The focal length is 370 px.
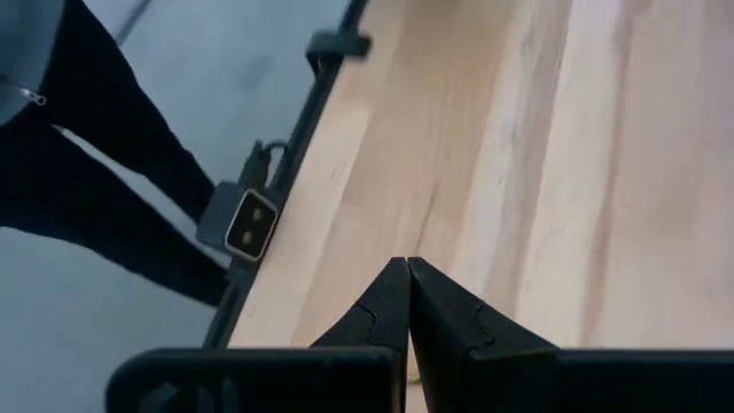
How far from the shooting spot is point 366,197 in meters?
0.285

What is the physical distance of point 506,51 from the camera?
0.310 m

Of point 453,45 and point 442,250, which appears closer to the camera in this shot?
point 442,250

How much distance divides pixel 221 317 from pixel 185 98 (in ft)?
4.973

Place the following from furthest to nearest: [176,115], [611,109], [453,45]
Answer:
[176,115] > [453,45] > [611,109]

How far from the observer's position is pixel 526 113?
284 mm

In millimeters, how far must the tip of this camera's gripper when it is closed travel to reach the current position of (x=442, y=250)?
155

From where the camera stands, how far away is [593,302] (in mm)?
228

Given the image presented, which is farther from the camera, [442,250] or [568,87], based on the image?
[568,87]

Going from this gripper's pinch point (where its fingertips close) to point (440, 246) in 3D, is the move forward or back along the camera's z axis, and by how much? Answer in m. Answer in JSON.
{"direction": "forward", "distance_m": 0.151}

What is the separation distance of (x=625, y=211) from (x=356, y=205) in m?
0.185

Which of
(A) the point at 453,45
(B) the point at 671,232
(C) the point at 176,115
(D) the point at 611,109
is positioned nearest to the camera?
(B) the point at 671,232

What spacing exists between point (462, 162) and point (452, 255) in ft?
0.239

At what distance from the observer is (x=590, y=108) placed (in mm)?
275

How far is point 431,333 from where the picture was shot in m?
0.076

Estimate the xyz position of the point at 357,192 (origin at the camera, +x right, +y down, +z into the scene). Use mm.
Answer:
(-9, -12, 288)

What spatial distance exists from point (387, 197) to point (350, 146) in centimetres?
5.7

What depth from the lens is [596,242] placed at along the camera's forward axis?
0.788 ft

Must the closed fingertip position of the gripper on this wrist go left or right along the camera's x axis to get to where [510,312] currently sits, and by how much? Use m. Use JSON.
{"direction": "right", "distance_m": 0.081}

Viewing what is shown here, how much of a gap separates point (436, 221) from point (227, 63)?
5.106 ft

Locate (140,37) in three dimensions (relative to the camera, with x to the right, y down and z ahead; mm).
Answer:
(-1106, -826, 1769)

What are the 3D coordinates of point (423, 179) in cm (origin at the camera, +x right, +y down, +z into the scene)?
(4.2, -2.1, 28.1)

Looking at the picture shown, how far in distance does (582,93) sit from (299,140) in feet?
0.749

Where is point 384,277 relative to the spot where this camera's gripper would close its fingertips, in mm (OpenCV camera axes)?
(-7, -2, -20)

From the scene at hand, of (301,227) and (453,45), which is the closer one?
(301,227)

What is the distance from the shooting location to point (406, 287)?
83 millimetres

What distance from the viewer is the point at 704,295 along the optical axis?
0.217 m
